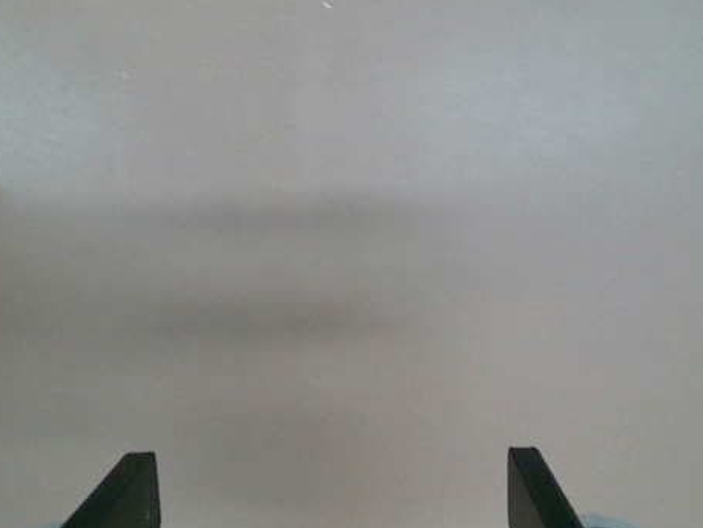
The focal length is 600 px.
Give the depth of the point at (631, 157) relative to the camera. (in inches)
19.8 in

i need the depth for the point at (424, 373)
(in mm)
563 mm

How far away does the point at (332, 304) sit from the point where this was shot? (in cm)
56.4 cm

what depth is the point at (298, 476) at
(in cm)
60.0 cm

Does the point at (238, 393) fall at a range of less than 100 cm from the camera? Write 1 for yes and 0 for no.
1

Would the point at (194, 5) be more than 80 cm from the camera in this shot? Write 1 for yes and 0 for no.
0

